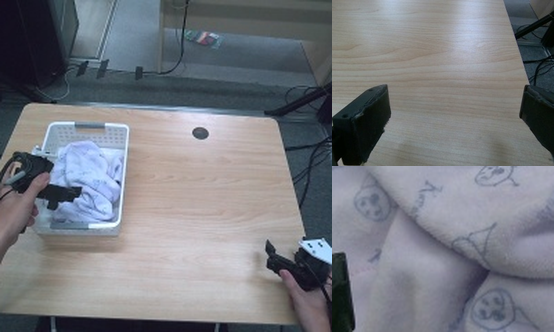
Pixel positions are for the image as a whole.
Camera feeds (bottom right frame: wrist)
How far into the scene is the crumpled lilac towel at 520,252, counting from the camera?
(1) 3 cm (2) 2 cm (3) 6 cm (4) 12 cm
4
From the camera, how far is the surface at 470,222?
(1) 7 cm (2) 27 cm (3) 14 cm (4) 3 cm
3
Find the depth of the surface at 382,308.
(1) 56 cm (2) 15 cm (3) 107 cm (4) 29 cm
2
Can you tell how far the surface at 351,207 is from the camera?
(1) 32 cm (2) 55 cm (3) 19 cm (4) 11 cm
3
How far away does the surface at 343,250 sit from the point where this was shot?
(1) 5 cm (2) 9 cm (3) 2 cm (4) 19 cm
4
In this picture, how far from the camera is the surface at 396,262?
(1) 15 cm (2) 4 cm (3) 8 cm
1
